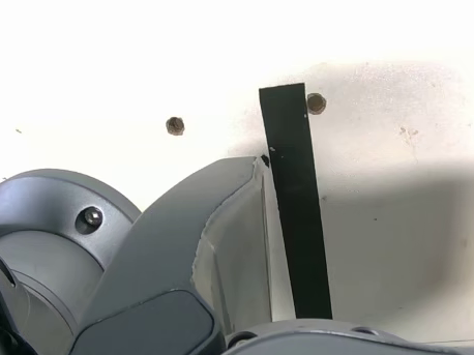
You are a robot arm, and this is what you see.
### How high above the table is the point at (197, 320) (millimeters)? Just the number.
126

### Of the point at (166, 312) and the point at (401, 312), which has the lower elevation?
point at (401, 312)

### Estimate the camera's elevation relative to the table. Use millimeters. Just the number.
180

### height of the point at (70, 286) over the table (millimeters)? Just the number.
42

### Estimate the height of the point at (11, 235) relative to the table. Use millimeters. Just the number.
25

